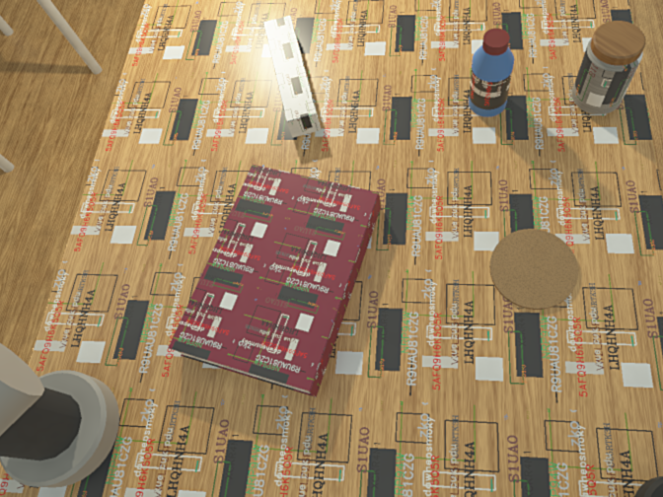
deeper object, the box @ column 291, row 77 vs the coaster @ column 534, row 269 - The box
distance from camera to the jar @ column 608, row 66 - 625 mm
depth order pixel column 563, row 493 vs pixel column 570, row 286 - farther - Pixel column 570, row 286
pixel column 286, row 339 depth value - 606 mm
